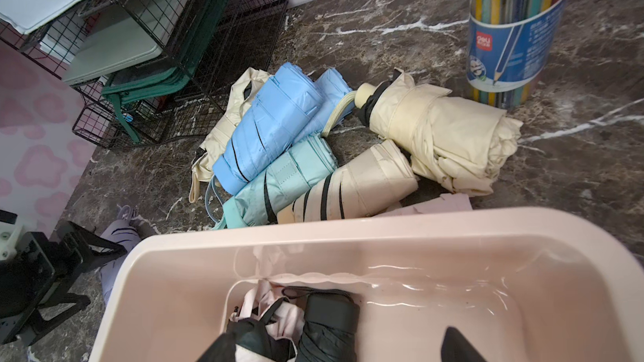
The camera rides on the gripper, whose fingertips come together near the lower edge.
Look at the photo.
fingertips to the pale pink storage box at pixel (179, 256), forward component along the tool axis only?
Approx. 0.10 m.
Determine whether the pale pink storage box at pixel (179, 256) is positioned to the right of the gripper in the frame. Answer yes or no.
No.
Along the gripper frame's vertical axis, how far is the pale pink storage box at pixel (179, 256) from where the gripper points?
Down 0.04 m.
